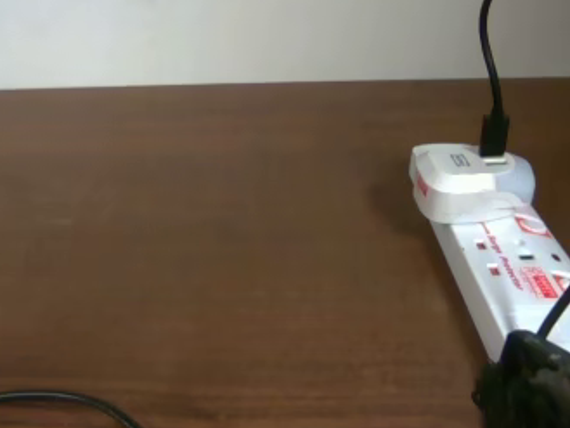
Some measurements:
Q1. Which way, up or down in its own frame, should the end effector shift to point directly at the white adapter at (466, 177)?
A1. down

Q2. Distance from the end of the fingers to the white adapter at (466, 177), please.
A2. 11.5 inches

